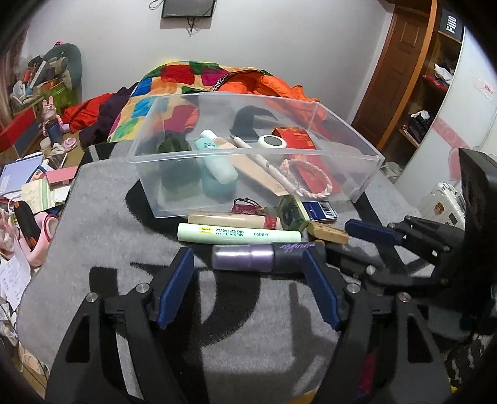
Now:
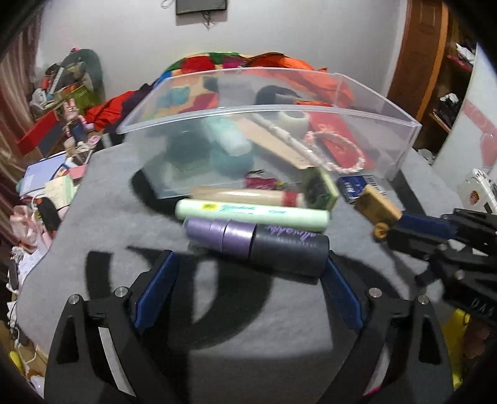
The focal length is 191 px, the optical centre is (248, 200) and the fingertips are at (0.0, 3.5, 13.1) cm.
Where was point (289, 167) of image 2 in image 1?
[268, 192]
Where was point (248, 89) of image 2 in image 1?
[228, 107]
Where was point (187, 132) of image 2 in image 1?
[182, 160]
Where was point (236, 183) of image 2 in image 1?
[223, 206]
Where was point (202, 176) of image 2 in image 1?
[193, 199]
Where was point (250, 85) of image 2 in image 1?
[230, 104]
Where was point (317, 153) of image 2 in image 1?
[292, 179]
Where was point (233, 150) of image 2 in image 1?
[222, 179]
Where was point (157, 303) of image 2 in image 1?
[178, 297]
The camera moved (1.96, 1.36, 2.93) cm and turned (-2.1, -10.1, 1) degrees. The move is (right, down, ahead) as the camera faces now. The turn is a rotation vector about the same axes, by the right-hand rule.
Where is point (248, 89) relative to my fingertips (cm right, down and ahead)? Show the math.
In image 1: (228, 107)
Lens distortion: too large to triangulate
Depth ~ 22.9 cm
Right of the camera ~ 0.0 cm
Down from the camera ~ -15.2 cm
From the fingertips = (right, down, depth) - fingertips = (0.0, -15.2, 22.9) - (0.0, 3.5, 13.1) = (0.0, -18.7, 9.8) cm
If I closed now, would that point be between the fingertips? no
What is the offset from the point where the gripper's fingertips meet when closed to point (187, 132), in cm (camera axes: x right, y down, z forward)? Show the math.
In image 1: (182, 160)
Lens distortion: too large to triangulate
Depth ~ 11.1 cm
Right of the camera ~ -3.9 cm
Down from the camera ~ -4.3 cm
From the fingertips = (right, down, depth) - fingertips = (-3.9, -4.3, 11.1) - (0.0, 3.5, 13.1) = (-3.9, -7.8, -2.0) cm
If I closed now, would that point be between the fingertips? no
